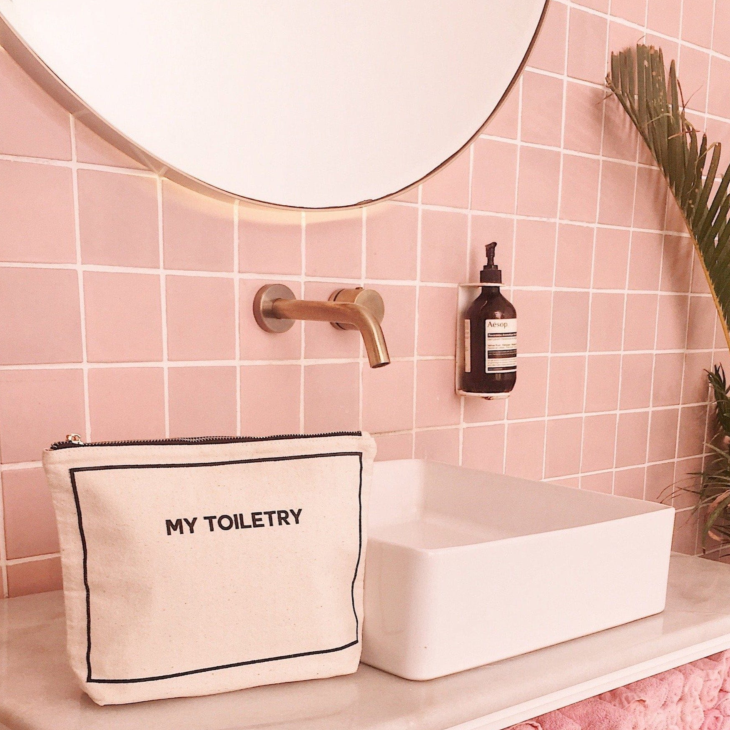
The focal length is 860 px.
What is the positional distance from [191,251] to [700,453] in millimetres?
1219

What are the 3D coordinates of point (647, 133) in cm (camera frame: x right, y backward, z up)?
(49, -149, 40)

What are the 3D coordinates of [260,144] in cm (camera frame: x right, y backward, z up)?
(-13, -106, 27)

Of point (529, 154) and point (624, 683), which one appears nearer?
point (624, 683)

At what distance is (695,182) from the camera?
4.95ft

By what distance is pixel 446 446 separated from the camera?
1.32 meters

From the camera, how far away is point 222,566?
0.68 metres

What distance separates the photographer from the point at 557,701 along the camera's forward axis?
79 cm

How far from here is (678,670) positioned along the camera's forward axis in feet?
3.29

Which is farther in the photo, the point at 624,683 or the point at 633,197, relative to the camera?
the point at 633,197

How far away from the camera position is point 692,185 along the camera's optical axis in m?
1.52

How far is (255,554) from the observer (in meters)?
0.69

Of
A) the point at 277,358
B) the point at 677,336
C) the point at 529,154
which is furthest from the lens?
the point at 677,336

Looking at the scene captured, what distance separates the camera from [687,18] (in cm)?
163

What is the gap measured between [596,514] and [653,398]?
702 millimetres

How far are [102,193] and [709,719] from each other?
38.1 inches

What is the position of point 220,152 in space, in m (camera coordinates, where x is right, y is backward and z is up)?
(-0.17, -1.03, 0.25)

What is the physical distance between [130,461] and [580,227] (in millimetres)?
1032

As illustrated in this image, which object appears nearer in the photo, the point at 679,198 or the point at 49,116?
the point at 49,116

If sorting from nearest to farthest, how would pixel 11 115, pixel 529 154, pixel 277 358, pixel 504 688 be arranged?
pixel 504 688 < pixel 11 115 < pixel 277 358 < pixel 529 154

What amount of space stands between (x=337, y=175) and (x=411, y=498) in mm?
452

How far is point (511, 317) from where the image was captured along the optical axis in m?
1.28

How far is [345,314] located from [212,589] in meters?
0.39
